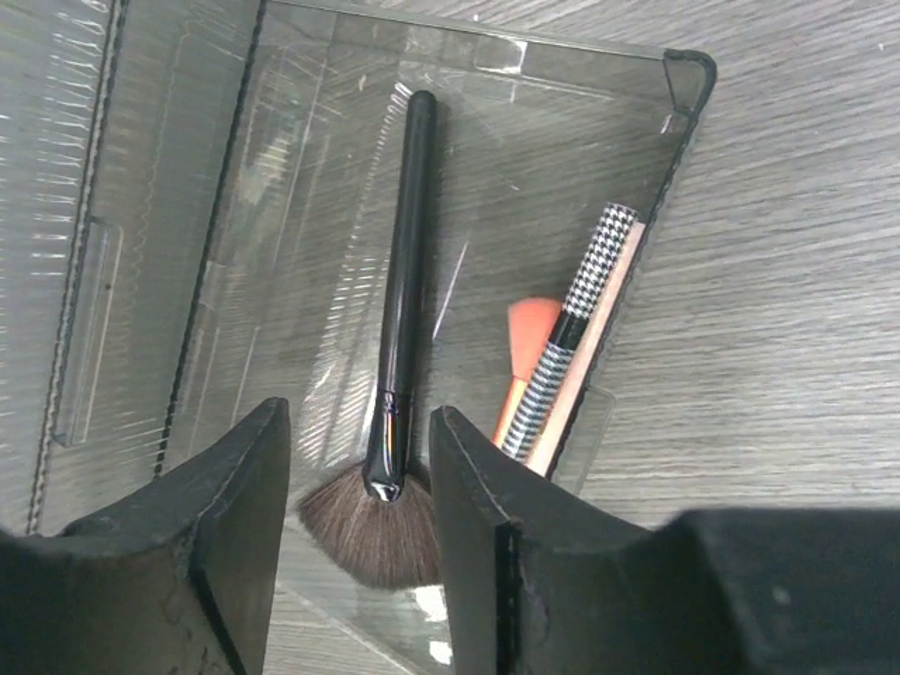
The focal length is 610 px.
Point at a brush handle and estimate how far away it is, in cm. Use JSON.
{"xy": [387, 457], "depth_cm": 23.1}
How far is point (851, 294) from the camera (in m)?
0.173
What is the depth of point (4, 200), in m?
0.142
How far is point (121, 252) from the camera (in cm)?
17.8
